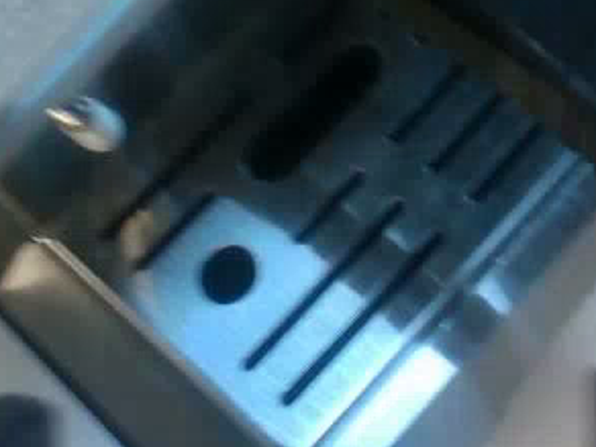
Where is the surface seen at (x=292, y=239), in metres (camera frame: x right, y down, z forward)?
(-0.001, 0.005, 0.361)

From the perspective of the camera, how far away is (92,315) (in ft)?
1.216

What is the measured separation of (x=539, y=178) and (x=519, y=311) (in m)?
0.038

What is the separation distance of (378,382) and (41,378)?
0.104 metres

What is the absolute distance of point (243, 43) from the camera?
0.392m

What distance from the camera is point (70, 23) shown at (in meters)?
0.177

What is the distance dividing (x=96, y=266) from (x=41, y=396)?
0.137 ft

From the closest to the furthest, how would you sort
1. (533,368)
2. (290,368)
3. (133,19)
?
(133,19) → (290,368) → (533,368)

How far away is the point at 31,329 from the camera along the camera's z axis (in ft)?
1.241

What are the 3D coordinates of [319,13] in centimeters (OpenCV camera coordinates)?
(0.7, -6.7, 39.1)

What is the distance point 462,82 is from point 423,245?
53 mm

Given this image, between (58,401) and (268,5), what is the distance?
0.460 feet

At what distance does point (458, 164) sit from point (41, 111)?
0.194 meters

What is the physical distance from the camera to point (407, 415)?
0.338 m

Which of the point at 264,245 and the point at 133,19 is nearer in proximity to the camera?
the point at 133,19

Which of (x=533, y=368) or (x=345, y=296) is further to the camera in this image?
(x=533, y=368)

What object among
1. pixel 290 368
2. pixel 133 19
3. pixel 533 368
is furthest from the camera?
pixel 533 368

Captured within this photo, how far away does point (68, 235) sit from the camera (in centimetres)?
38.1

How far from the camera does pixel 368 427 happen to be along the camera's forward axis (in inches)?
13.26

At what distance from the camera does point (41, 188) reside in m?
0.378

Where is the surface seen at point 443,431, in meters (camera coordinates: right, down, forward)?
(0.041, 0.059, 0.353)

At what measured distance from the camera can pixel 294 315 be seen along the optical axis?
352 millimetres

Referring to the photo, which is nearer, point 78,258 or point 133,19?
point 133,19
